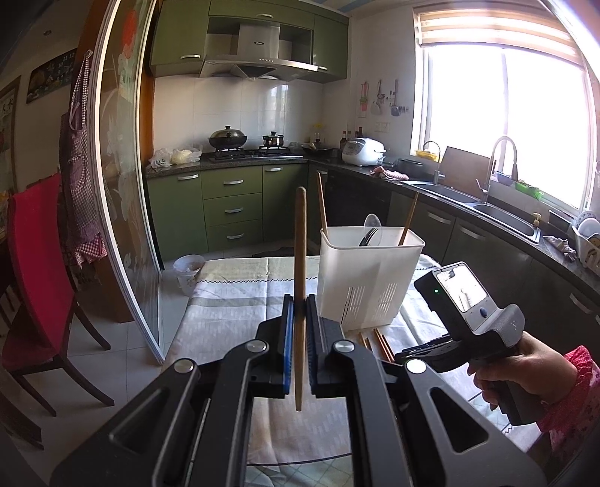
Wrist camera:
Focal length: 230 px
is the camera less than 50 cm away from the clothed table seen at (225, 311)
Yes.
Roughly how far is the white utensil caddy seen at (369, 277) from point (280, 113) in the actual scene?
224 cm.
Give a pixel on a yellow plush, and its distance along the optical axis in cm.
Can't see any yellow plush.
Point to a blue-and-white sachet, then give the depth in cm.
Not in frame.
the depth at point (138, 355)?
93 cm.
